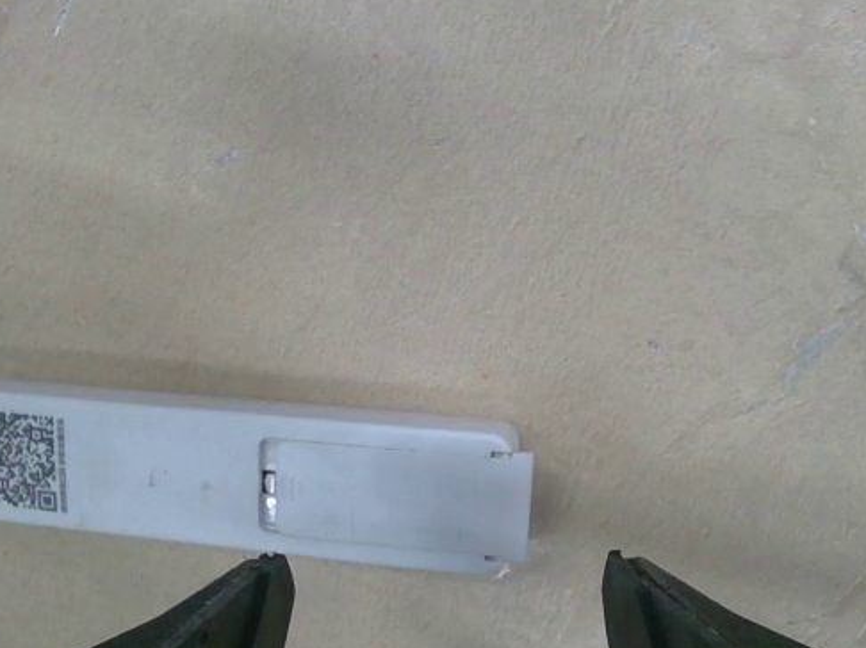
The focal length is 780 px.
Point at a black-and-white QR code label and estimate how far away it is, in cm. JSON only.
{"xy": [15, 438], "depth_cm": 19.7}
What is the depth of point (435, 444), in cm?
18.0
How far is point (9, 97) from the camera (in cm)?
20.3
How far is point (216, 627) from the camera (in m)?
0.105
